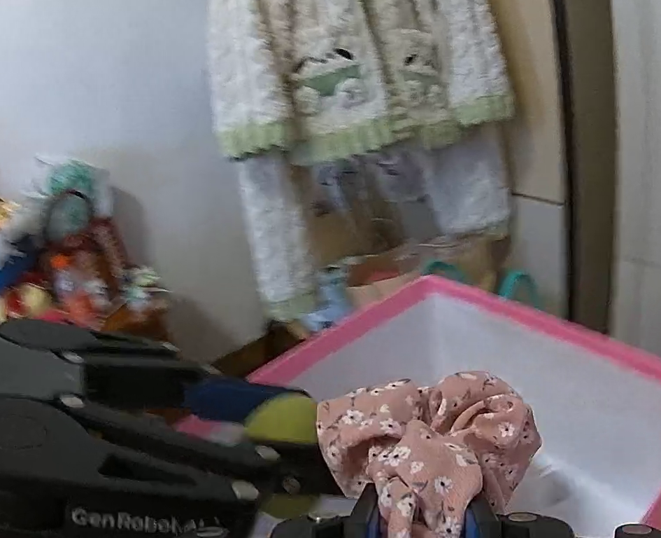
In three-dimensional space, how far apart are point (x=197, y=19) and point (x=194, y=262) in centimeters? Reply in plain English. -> Roughly 69.5 centimeters in a straight line.
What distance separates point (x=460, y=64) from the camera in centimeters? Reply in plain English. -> The camera is 92.2 centimeters from point (x=460, y=64).
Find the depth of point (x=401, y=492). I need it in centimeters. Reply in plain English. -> Maybe 11.1 centimeters.
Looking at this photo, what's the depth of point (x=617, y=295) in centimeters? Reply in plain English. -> I'd estimate 88.9 centimeters.
